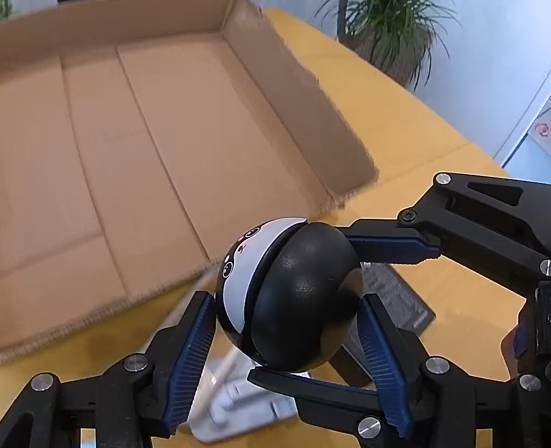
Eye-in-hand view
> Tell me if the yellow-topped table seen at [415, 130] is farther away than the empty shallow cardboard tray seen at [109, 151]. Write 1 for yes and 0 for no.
1
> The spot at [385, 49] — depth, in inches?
about 56.1 inches
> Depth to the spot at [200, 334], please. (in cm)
about 10.0 centimetres
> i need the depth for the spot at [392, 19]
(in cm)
about 133.1 centimetres
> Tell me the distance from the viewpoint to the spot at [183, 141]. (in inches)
about 13.3 inches
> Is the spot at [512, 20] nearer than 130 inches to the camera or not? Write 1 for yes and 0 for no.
1
